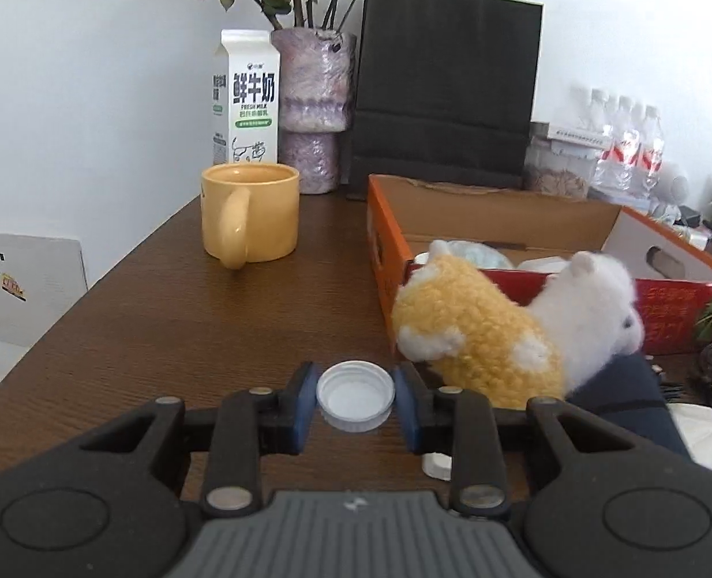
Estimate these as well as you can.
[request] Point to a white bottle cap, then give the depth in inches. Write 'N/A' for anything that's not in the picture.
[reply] (355,396), 5.1 inches
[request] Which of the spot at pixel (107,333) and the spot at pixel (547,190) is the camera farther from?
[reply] the spot at pixel (547,190)
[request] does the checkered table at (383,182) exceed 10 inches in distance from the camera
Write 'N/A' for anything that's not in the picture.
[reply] N/A
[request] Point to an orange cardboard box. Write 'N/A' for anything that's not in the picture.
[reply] (498,222)
